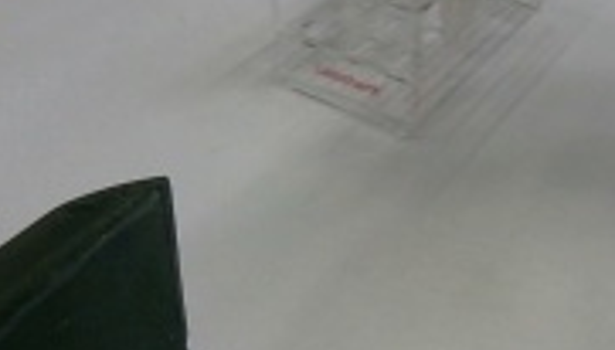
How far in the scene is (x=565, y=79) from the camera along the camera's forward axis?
388 mm

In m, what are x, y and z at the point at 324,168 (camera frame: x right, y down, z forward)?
(0.009, -0.003, 0.346)

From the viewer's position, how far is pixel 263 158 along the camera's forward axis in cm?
35.3

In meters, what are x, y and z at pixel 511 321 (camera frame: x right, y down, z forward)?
(0.078, 0.056, 0.273)

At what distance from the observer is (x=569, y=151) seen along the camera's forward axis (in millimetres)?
343

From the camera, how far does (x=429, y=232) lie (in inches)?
12.24

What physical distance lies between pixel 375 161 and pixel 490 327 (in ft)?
0.34

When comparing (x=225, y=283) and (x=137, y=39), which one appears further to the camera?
(x=137, y=39)

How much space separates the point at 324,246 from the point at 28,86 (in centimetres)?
18.3

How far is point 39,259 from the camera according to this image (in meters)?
0.07

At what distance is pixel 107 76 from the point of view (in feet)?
1.33

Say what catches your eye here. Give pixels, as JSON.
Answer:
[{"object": "clear rack", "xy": [406, 11]}]

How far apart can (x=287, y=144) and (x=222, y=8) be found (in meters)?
0.13

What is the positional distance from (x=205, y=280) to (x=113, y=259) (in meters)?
0.22

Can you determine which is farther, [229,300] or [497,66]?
[497,66]

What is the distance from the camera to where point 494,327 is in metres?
0.27

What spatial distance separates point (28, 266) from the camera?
0.07 metres

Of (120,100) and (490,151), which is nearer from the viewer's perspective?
(490,151)
